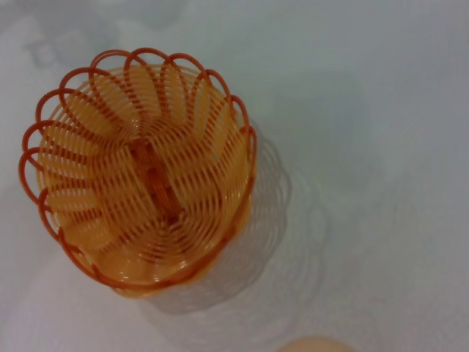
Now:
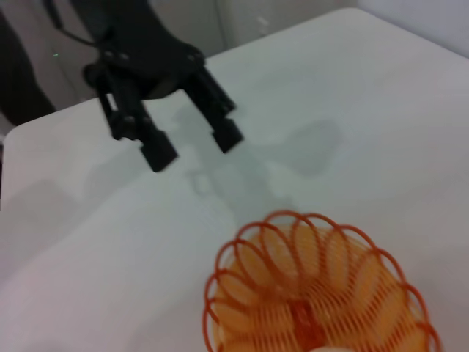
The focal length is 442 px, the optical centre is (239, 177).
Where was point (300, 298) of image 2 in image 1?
[140, 138]
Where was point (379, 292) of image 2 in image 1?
[212, 114]
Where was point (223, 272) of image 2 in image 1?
[49, 124]
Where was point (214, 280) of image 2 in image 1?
[36, 131]
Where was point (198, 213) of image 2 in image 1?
[37, 83]
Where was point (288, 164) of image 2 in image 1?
[134, 18]
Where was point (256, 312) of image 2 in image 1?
[95, 160]
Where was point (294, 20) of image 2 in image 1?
out of view
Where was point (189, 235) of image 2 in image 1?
[28, 107]
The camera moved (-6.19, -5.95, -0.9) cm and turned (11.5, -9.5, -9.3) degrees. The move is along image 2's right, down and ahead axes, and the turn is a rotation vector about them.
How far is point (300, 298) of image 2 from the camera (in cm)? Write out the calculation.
Same point in image 1: (140, 138)
Lens distortion: small
With the camera's turn undone = (140, 138) rotated by (-11.5, 9.5, 9.3) degrees = (215, 217)
Disparity in x = 215 - 300 = -85 px
Pixels from centre = 215 - 239 = -24 px
Depth = (focal length * move right - pixels from centre * move ahead) / disparity = (442 * (-6.19) - (-24) * (-0.9)) / (-85) = (-2735.98 - 21.6) / (-85) = -2757.58 / (-85) = 32.4 cm
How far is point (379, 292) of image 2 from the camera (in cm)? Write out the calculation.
Same point in image 1: (212, 114)
Lens distortion: small
With the camera's turn undone = (212, 114) rotated by (-11.5, 9.5, 9.3) degrees = (289, 205)
Disparity in x = 289 - 379 = -90 px
Pixels from centre = 289 - 239 = 50 px
Depth = (focal length * move right - pixels from centre * move ahead) / disparity = (442 * (-6.19) - 50 * (-0.9)) / (-90) = (-2735.98 - (-45)) / (-90) = -2690.98 / (-90) = 29.9 cm
